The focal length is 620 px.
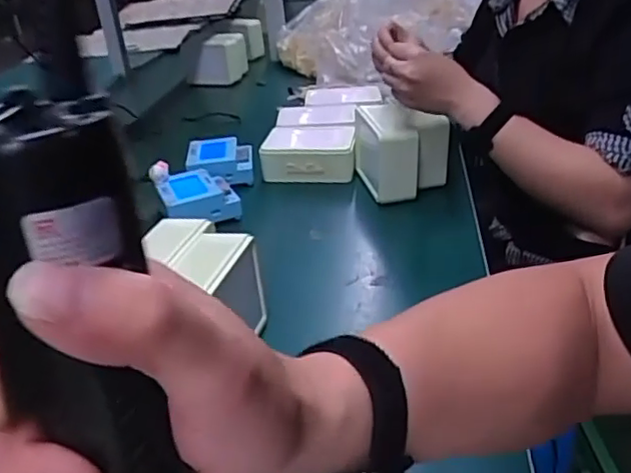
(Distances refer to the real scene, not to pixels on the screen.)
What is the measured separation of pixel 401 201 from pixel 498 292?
1.659 ft

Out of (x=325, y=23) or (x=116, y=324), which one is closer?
(x=116, y=324)

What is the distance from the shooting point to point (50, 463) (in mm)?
169

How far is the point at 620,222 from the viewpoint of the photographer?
707 millimetres

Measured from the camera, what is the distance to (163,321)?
14.9cm

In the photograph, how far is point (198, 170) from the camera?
88.8 centimetres

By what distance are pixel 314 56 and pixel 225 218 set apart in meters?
0.717

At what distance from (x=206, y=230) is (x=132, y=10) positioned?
223.0cm

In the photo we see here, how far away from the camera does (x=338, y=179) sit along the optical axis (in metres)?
0.910

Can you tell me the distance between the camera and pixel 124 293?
0.146m

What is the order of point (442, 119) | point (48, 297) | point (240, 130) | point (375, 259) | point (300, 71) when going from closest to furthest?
1. point (48, 297)
2. point (375, 259)
3. point (442, 119)
4. point (240, 130)
5. point (300, 71)

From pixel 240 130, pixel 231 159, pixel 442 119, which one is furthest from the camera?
pixel 240 130

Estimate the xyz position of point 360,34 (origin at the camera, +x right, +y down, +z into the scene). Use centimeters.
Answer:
(9.1, -41.5, 126.2)

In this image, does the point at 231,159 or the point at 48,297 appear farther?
the point at 231,159

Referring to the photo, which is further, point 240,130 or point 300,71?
point 300,71

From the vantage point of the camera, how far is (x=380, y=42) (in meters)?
0.821

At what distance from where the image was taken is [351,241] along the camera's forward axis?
2.528ft

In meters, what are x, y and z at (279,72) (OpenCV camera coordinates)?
(-0.084, -0.386, 1.447)

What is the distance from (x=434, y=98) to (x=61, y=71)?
0.628 meters

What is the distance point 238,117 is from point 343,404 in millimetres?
1060

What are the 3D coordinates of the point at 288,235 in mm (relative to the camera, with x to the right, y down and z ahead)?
(-34, -1, 788)

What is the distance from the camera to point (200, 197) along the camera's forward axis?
0.806 metres

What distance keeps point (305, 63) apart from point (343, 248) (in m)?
0.789
